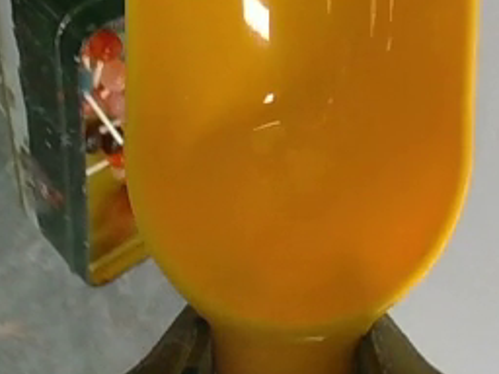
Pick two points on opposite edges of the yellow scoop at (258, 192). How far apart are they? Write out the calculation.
Physical size: about 5.4 cm
Edges: (131, 192), (462, 192)
Size in the image = 462 - 131 = 331 px
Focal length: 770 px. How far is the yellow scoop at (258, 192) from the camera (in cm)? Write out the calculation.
Distance from the camera = focal length * physical size / size in the image = 770 * 5.4 / 331 = 12.6 cm
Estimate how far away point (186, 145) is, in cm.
12.3
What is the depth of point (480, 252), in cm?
66.9
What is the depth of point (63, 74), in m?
0.273
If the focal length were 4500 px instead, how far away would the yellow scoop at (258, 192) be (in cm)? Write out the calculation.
Distance from the camera = focal length * physical size / size in the image = 4500 * 5.4 / 331 = 73.4 cm
